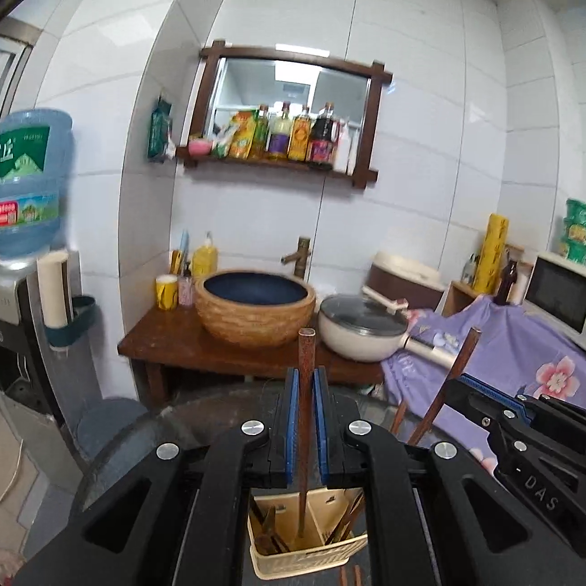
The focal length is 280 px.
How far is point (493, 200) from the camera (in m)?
1.084
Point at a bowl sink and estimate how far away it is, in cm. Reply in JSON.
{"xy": [255, 311], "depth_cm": 70.2}
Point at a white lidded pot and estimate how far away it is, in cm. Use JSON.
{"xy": [364, 327], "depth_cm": 76.1}
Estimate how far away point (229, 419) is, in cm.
51.9
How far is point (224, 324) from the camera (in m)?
0.721
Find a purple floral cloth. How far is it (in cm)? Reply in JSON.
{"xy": [533, 361], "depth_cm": 66.3}
